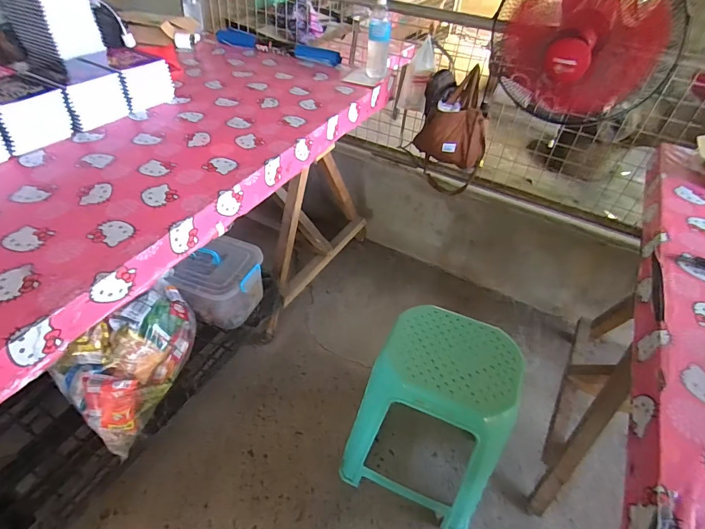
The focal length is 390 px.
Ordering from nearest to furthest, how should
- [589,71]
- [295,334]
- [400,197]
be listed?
[589,71]
[295,334]
[400,197]

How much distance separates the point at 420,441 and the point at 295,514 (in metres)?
0.49

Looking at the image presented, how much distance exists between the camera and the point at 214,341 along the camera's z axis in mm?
1284

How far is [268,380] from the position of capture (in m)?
1.59

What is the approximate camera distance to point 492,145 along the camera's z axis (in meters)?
1.60

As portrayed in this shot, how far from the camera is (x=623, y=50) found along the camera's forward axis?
115.8 centimetres

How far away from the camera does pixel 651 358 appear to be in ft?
2.21

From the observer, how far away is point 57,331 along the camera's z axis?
66.9 cm

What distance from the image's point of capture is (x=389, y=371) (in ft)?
3.07

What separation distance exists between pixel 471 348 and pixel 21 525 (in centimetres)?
113.8

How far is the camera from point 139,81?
3.859 feet

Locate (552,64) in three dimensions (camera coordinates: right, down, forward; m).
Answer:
(0.522, -0.520, 1.017)

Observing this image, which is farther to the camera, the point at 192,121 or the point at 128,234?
the point at 192,121

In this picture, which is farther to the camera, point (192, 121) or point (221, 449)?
point (221, 449)

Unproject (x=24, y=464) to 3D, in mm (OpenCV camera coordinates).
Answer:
(-825, 503, 984)

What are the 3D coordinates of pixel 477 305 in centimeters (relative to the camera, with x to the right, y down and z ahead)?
(60.2, 19.9, 187.6)

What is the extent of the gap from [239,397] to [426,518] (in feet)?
2.50

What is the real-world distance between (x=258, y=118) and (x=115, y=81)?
0.41m

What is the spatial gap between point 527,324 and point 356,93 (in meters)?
1.39

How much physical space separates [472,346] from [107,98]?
1.22 m

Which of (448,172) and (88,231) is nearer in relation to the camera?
(88,231)

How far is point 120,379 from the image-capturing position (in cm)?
96.9

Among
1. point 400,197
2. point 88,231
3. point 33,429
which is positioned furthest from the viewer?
point 400,197
